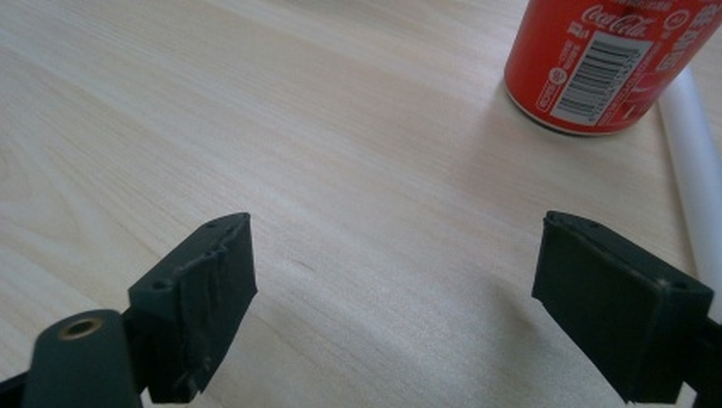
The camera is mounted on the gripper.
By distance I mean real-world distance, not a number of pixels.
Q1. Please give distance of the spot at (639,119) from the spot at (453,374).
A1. About 12.9 cm.

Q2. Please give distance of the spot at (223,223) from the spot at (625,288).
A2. About 8.1 cm.

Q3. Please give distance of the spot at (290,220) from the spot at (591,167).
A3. About 11.2 cm.

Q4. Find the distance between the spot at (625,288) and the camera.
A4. About 6.5 cm.

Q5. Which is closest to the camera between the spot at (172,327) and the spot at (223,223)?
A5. The spot at (172,327).

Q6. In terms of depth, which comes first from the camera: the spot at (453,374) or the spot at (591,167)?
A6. The spot at (453,374).

